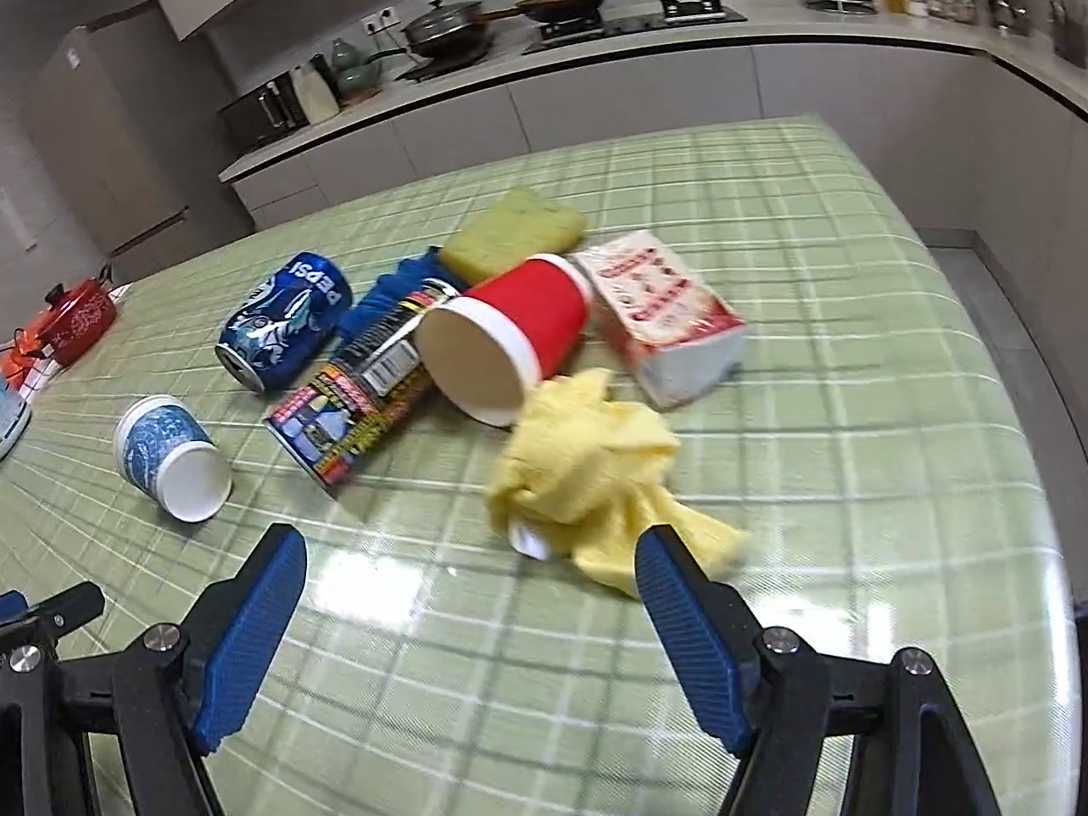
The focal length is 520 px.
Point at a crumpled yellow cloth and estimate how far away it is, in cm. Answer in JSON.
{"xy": [591, 479], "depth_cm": 17.8}
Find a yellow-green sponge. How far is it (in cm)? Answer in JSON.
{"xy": [515, 233], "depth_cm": 35.2}
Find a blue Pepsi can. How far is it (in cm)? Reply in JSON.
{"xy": [286, 322], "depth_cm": 35.9}
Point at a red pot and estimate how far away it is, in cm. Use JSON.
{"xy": [78, 322], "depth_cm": 73.0}
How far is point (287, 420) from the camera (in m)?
0.260
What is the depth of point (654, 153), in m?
0.448
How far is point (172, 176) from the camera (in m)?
1.894
